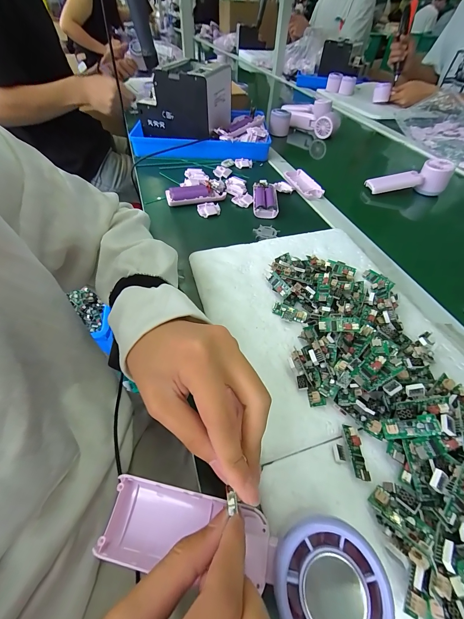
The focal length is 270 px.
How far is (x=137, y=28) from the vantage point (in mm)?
529

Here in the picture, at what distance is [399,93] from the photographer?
0.856 meters

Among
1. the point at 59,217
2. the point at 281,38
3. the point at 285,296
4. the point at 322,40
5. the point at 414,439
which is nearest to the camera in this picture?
the point at 414,439

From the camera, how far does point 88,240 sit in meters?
0.275

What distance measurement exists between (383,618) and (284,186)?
549 mm

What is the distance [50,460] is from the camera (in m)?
0.235

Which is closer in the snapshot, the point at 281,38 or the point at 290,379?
the point at 290,379

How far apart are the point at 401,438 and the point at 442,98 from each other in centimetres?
93.5

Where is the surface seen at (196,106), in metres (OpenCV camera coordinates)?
(-0.073, -0.424, 0.530)

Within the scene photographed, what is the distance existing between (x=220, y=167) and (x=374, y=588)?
60.9 cm

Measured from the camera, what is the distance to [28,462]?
0.709 ft

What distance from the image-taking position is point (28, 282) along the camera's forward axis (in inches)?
8.59

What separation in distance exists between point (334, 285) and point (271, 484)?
20.8 cm

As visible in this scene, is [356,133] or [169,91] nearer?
[169,91]

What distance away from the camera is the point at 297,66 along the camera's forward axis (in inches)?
44.42

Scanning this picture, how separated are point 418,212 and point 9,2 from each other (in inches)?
38.24

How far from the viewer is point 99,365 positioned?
319 mm

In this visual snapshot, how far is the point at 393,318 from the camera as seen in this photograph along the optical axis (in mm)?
293

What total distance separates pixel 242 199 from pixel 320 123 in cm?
43.3

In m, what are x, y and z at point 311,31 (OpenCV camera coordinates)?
(0.346, -1.206, 1.073)

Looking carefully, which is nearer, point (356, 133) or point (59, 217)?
point (59, 217)

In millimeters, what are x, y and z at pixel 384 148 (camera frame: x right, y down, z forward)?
(531, -565, 882)

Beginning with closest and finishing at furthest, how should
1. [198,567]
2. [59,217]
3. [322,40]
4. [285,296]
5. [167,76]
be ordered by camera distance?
1. [198,567]
2. [59,217]
3. [285,296]
4. [167,76]
5. [322,40]
